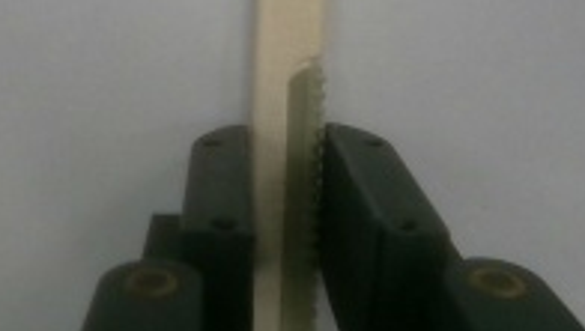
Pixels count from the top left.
distance camera to the spot at pixel (476, 153) ... 11.1 cm
the spot at pixel (308, 275)–the spot at pixel (25, 251) distance ... 5.0 cm
distance the spot at pixel (34, 171) to the spot at pixel (61, 308) ... 2.4 cm
the spot at pixel (308, 275) observed depth ... 9.5 cm
depth reading for the spot at pixel (25, 251) ... 10.8 cm
depth at the spot at pixel (517, 198) ... 11.2 cm
distance from the spot at pixel (517, 198) to the spot at pixel (476, 153) ... 1.0 cm
the spot at pixel (61, 308) z distance from camera ... 11.0 cm
